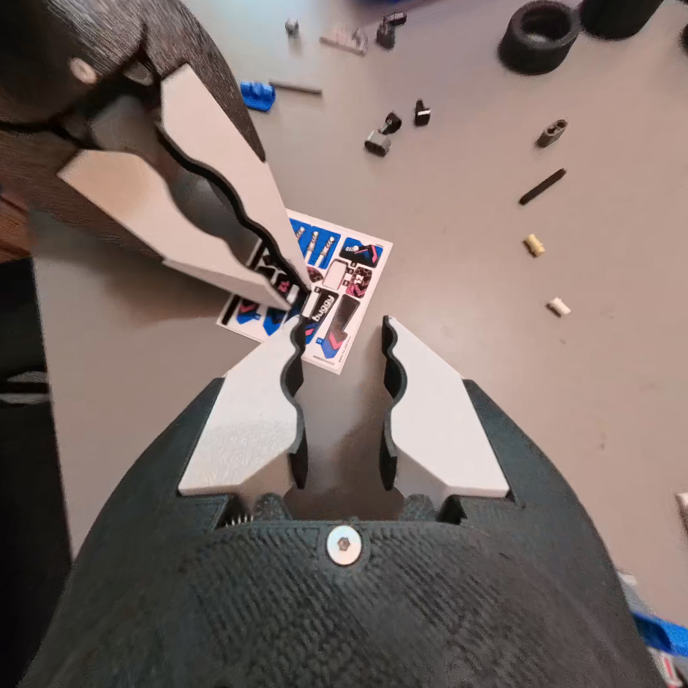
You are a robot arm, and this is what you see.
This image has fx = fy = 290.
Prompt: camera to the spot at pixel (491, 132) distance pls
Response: 185 millimetres.

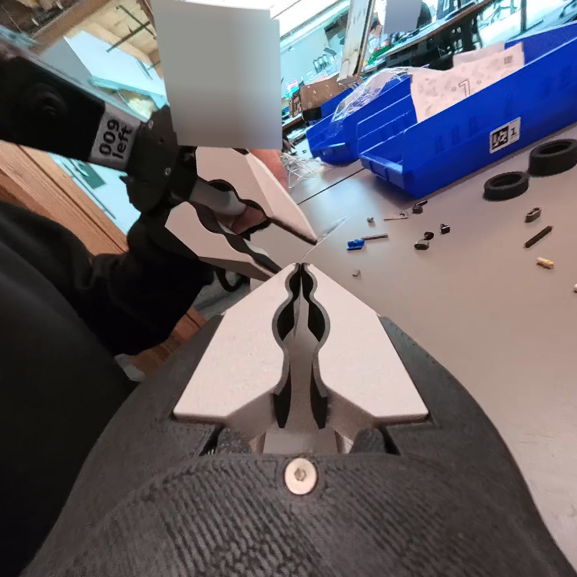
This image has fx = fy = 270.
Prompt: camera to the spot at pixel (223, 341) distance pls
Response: 85 millimetres.

